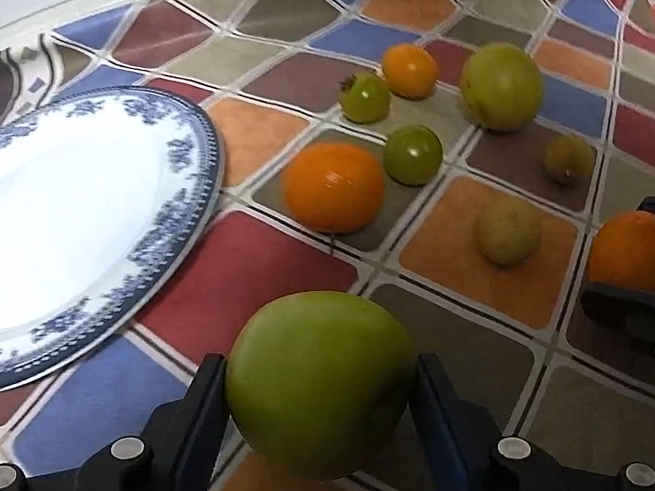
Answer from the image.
If the yellowish fruit at column 508, row 230 and the green apple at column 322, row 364 are sorted by x with reverse=False, which ends up last, the green apple or the yellowish fruit at column 508, row 230?
Answer: the yellowish fruit
Which way would you flick the green apple, left or right from the camera's view, to widen its gap to the yellowish fruit at column 508, row 230?
Answer: left
If the robot was trying to centre the plate at column 52, row 233, did its aim overshoot to the right?
Answer: yes
Zoomed in at the top of this image and scrolling down, which of the green apple or the yellowish fruit at column 508, row 230 comes into view first?
Answer: the yellowish fruit
